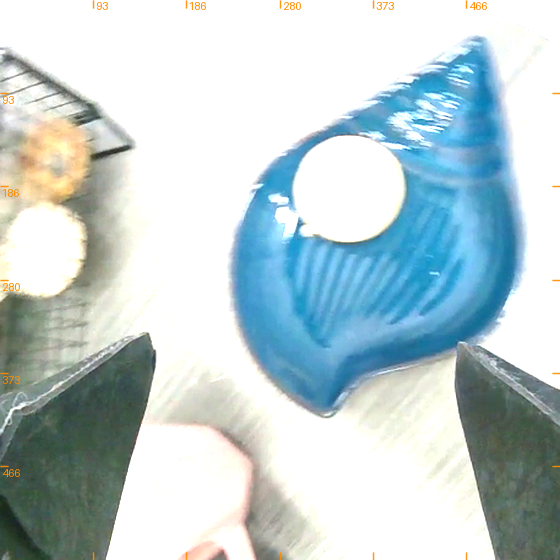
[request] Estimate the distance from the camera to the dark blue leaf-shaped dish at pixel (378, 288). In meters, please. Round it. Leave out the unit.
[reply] 0.29
